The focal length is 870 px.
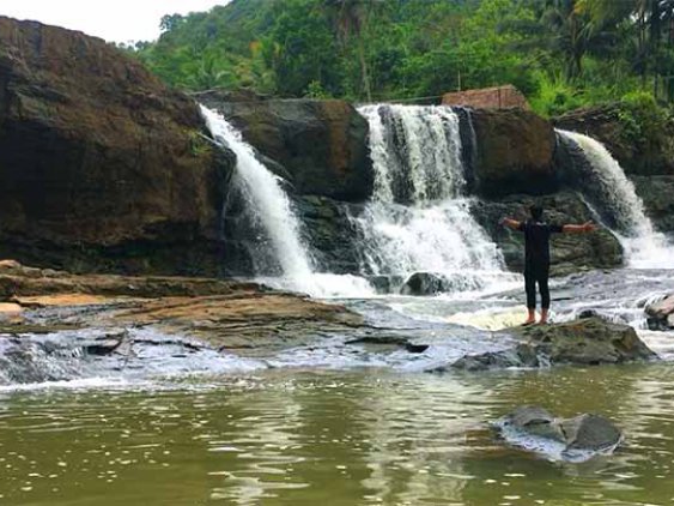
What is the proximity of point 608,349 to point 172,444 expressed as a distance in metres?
6.23

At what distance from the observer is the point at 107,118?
19.3m

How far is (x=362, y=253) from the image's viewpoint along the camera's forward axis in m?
23.1

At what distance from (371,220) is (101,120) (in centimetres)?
823

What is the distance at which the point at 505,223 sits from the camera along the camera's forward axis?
36.3 ft

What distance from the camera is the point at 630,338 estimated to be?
9.91 metres

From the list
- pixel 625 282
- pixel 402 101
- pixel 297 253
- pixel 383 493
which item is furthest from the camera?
pixel 402 101

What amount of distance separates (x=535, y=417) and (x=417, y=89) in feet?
137

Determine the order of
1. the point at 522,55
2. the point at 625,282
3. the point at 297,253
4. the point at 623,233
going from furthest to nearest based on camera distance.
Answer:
1. the point at 522,55
2. the point at 623,233
3. the point at 297,253
4. the point at 625,282

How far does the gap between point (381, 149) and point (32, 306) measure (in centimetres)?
1618

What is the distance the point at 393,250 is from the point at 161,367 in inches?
599

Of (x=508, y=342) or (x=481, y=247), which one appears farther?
(x=481, y=247)

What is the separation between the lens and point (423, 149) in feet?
88.2

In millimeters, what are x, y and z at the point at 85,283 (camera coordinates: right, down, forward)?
(-3819, 464, 13063)

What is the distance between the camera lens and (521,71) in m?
45.8

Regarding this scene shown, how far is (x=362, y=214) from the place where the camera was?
79.9 ft

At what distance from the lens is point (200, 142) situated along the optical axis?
2056 centimetres

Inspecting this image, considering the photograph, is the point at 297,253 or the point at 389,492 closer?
the point at 389,492

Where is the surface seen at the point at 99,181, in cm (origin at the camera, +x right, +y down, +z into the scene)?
(-529, -159, 1921)

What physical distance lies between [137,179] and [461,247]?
9.40 meters

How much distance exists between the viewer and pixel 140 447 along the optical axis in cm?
455

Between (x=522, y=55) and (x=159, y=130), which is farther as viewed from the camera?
(x=522, y=55)

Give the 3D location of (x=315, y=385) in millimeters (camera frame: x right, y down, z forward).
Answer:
(-183, 1118, 7314)
